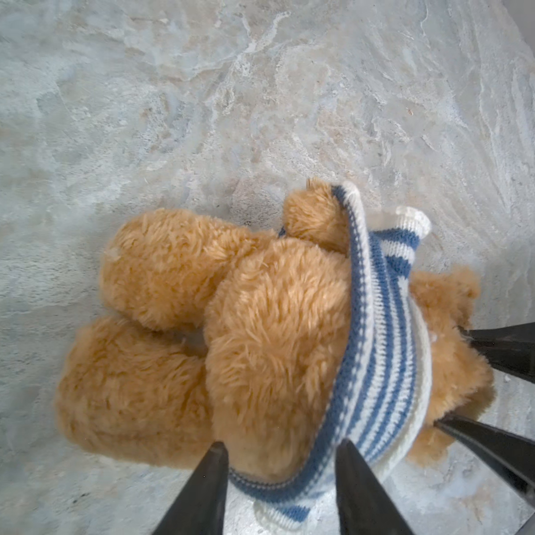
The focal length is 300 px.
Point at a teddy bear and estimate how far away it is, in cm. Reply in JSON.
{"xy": [220, 353], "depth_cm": 13.1}
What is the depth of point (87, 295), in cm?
21.0
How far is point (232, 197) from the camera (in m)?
0.26
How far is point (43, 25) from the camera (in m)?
0.25
